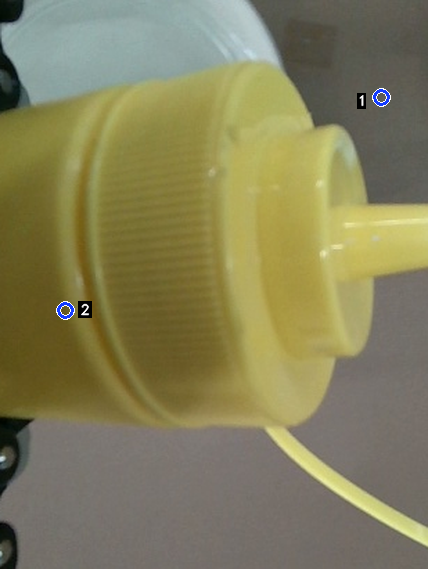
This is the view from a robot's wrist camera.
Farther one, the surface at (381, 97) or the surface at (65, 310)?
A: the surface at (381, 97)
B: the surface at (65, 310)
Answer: A
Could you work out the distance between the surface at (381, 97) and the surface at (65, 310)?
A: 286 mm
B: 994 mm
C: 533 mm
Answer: A
